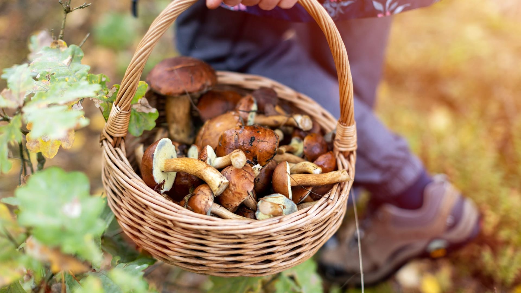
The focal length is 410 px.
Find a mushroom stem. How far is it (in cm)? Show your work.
Location: (197, 172)
Opposite edges: (165, 159), (228, 184)
Apparent span = √((228 − 165)² + (184 − 159)²) = 68 px
Real span ≈ 7.4 cm
Depth = focal length × real span ÷ apparent span = 410 × 7.4 ÷ 68 = 44.6 cm
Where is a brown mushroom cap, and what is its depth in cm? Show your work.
Location: (181, 76)
Opposite edges: (146, 78), (216, 75)
Apparent span = √((216 − 146)² + (78 − 75)²) = 70 px
Real span ≈ 9.1 cm
Depth = focal length × real span ÷ apparent span = 410 × 9.1 ÷ 70 = 53.3 cm
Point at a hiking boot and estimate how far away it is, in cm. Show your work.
Location: (403, 236)
Opposite edges: (321, 270), (475, 205)
Apparent span = √((475 − 321)² + (270 − 205)²) = 167 px
Real span ≈ 30.5 cm
Depth = focal length × real span ÷ apparent span = 410 × 30.5 ÷ 167 = 74.9 cm
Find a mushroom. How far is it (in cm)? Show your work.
Location: (170, 164)
Opposite edges: (142, 160), (228, 182)
Apparent span = √((228 − 142)² + (182 − 160)²) = 89 px
Real span ≈ 9.7 cm
Depth = focal length × real span ÷ apparent span = 410 × 9.7 ÷ 89 = 44.7 cm
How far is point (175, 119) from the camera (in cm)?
58.5
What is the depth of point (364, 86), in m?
0.772
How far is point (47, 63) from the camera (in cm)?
45.2
